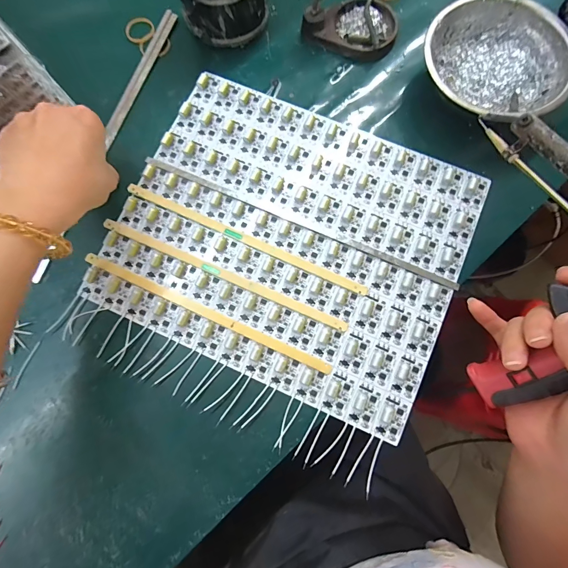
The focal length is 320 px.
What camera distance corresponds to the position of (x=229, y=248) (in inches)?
11.22

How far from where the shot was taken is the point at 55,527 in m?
0.248

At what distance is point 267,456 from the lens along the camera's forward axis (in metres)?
0.248

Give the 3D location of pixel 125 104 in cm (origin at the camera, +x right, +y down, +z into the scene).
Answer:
(-15.6, -17.6, 31.8)

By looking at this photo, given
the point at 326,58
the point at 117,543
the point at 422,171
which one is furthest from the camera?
the point at 326,58

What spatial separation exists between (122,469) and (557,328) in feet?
1.051

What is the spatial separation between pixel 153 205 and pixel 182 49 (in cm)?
17.7

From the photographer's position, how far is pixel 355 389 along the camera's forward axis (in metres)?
0.260

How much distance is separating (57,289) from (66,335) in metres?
0.044

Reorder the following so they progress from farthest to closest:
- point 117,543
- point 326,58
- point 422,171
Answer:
point 326,58, point 422,171, point 117,543

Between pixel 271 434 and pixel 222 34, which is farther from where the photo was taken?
pixel 222 34

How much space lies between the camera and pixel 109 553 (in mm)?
240

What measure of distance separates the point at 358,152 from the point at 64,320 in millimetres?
302

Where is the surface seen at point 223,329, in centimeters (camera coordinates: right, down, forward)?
(-5.0, 3.8, 27.2)

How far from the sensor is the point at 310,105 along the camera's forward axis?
0.318 meters

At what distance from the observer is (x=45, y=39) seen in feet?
1.106

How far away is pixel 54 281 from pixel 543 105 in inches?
18.05

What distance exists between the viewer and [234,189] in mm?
295

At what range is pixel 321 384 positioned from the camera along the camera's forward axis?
261mm

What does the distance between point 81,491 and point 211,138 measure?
0.318 metres

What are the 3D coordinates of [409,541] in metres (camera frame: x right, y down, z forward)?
(0.120, 0.245, 0.309)

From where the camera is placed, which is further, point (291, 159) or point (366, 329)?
point (291, 159)

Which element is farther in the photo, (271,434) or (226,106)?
(226,106)
